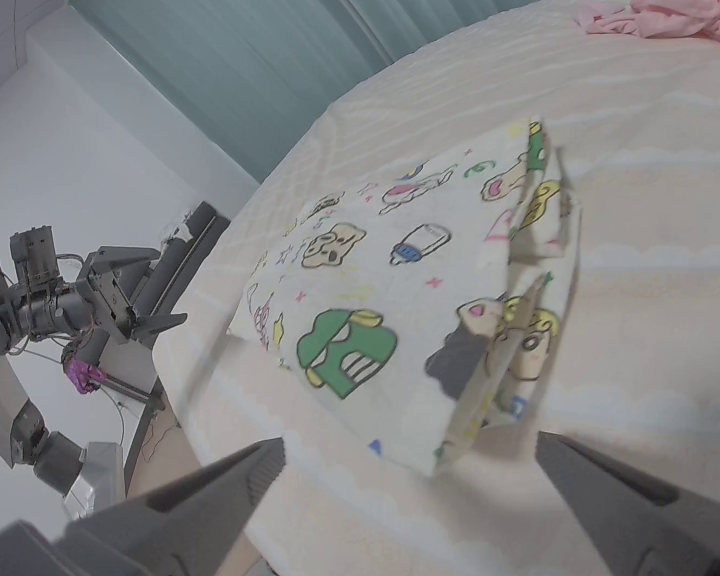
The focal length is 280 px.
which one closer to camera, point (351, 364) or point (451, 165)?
point (351, 364)
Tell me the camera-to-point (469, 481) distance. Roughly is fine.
100 mm
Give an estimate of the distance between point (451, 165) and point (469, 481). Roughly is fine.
200 mm
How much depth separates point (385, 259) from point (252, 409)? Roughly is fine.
83 mm
